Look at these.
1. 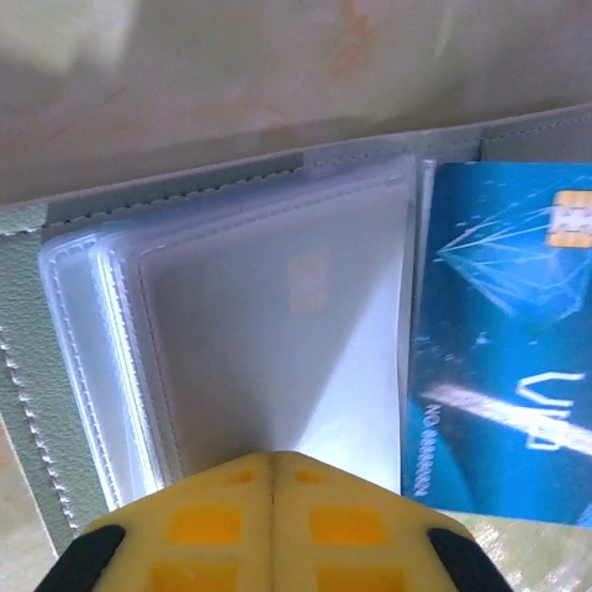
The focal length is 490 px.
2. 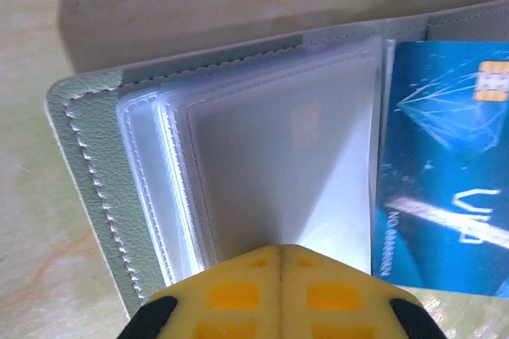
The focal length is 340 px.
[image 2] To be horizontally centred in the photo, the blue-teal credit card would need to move left.
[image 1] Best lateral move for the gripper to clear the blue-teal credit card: left.
